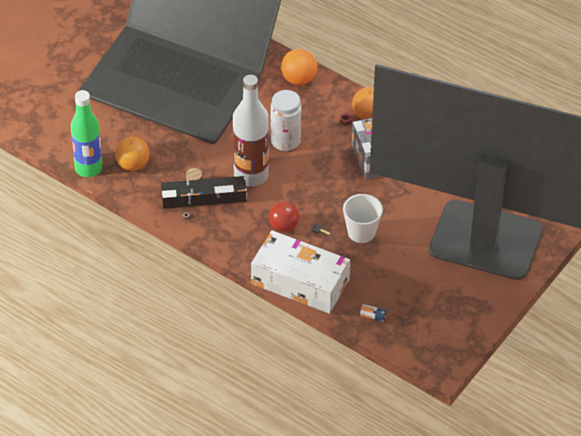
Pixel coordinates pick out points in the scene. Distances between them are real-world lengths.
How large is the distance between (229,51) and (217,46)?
0.031 m

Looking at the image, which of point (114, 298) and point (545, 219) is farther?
point (114, 298)

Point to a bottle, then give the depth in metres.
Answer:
[250,136], 4.987 metres

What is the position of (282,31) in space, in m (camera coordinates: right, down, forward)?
(-0.021, -0.502, 6.259)

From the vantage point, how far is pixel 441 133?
4.806 metres

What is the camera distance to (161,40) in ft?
17.655

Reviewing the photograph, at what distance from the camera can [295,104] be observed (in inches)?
200.24

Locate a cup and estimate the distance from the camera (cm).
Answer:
(362, 216), 503.7 cm

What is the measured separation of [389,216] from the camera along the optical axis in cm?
506.2

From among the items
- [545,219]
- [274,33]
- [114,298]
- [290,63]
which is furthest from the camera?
[274,33]

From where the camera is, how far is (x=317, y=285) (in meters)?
4.848

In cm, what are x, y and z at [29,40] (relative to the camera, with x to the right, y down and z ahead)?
(-60.6, -41.2, 539.5)

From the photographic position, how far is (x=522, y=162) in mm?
4789

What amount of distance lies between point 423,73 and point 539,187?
1.383m

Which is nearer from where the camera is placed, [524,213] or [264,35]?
[524,213]

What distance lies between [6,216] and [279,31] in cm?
94.6

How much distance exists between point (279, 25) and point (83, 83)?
1.097 metres

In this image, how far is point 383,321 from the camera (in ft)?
16.003

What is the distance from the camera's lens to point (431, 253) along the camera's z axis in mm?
4987
